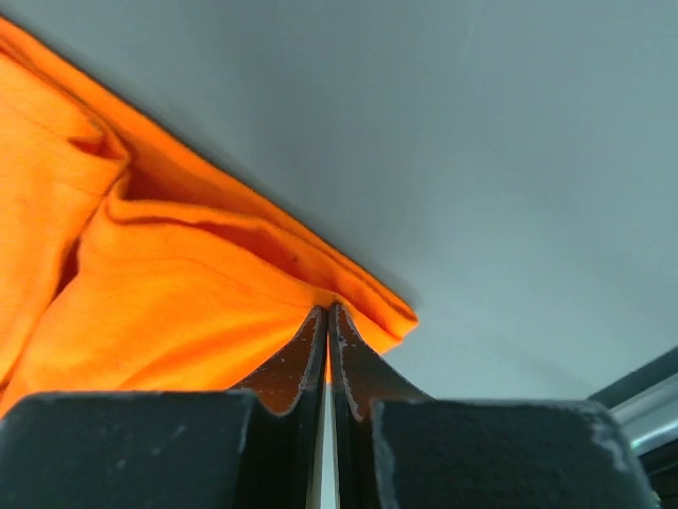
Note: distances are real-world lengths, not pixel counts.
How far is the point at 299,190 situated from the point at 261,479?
0.111 metres

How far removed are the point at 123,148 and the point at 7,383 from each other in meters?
0.121

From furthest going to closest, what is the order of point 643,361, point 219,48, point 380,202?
point 643,361 → point 380,202 → point 219,48

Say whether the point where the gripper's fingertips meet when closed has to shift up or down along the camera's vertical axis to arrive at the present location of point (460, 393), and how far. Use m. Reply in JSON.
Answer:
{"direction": "down", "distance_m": 0.042}

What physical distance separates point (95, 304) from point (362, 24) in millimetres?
122

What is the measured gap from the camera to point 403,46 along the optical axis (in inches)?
4.46

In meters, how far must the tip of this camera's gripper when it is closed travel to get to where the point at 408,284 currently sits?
0.032

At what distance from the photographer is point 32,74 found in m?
0.119

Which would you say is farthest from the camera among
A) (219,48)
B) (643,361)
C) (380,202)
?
(643,361)

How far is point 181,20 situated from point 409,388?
0.114 metres

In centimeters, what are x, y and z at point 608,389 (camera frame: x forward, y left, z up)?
(17.7, -11.6, -5.7)

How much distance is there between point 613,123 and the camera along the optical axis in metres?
0.118

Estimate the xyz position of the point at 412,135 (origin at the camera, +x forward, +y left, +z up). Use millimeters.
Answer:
(126, -22, 37)

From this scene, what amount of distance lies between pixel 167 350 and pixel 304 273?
0.194 ft

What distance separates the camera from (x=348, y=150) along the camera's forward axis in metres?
0.131

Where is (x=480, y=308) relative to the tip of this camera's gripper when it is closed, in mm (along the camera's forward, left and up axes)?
(10, -58, 1)

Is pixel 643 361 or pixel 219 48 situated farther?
pixel 643 361

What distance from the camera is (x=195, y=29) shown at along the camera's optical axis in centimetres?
11.6

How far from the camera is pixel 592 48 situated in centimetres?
10.9

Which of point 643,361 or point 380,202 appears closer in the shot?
point 380,202

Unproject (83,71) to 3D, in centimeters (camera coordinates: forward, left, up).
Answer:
(12.5, 7.8, 5.7)

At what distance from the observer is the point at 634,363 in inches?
6.56

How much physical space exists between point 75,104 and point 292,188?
0.068 metres

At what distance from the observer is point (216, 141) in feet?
0.438

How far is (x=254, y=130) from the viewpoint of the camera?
5.14 inches

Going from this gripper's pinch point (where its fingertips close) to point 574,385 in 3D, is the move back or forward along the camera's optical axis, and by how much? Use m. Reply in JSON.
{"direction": "forward", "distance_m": 0.028}

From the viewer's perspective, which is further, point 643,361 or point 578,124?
point 643,361
